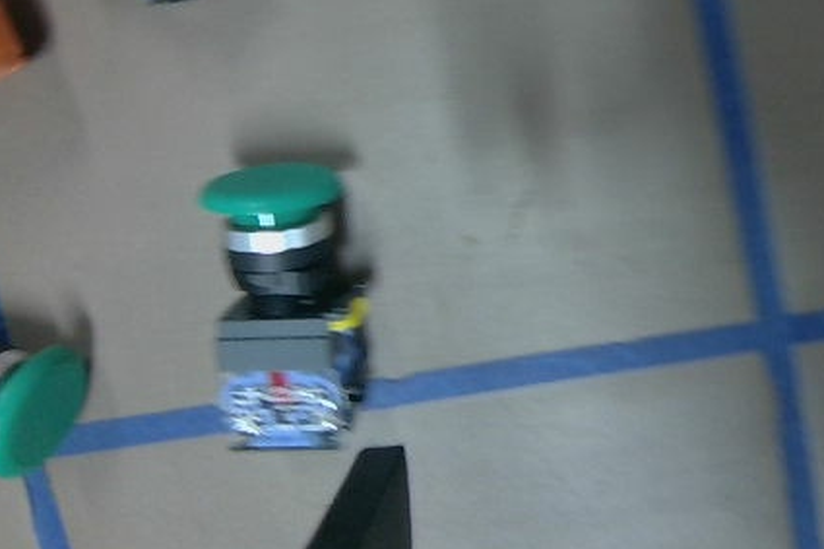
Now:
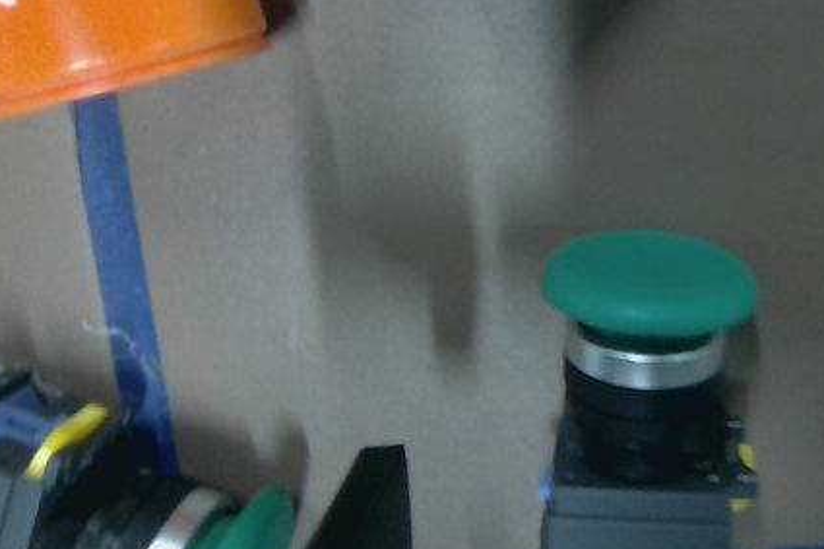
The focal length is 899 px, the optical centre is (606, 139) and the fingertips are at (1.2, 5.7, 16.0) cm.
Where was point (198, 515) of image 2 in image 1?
[8, 362]
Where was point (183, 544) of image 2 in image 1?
out of view
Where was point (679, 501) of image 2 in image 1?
[300, 325]
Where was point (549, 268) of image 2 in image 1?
[210, 187]
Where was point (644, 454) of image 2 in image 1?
[277, 297]
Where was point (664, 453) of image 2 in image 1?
[287, 295]
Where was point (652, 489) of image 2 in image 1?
[284, 319]
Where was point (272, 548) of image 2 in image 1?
[58, 381]
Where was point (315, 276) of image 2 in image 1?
[81, 209]
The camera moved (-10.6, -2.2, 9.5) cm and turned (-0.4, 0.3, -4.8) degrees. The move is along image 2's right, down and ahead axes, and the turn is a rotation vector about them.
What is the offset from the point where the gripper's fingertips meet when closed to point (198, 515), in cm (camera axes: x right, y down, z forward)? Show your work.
Same point in image 1: (8, 362)
Lens distortion: small
Corrected for the turn = (8, 362) rotated by (0.4, -0.3, 4.8) degrees = (-14, 305)
Shift in x = -14 − 198 = -212 px
Pixels from centre = -14 − 606 = -620 px
Depth = (focal length × move right − pixels from centre × move ahead) / shift = (899 × (-10.6) − (-620) × 9.5) / (-212) = (-9529.4 − (-5890)) / (-212) = -3639.4 / (-212) = 17.2 cm
Right of the camera = (x − centre x) × depth / focal length = (198 − 606) × 17.2 / 899 = -7.8 cm
Down from the camera = (y − centre y) × depth / focal length = (515 − 139) × 17.2 / 899 = 7.2 cm
Offset = (right, down, depth) − fingertips = (-7.8, 7.2, 17.2) − (1.2, 5.7, 16.0) = (-9.0, 1.5, 1.2) cm
If I closed now, would that point be between the fingertips? no
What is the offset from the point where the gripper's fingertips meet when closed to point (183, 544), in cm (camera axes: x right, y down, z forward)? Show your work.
Same point in image 1: out of view, so can't triangulate
Depth ≈ 16.2 cm
Right of the camera = (x − centre x) × depth / focal length = (183 − 606) × 16.2 / 899 = -7.6 cm
Down from the camera = (y − centre y) × depth / focal length = (544 − 139) × 16.2 / 899 = 7.3 cm
Offset = (right, down, depth) − fingertips = (-7.6, 7.3, 16.2) − (1.2, 5.7, 16.0) = (-8.8, 1.6, 0.2) cm
If I closed now, would that point be between the fingertips? no
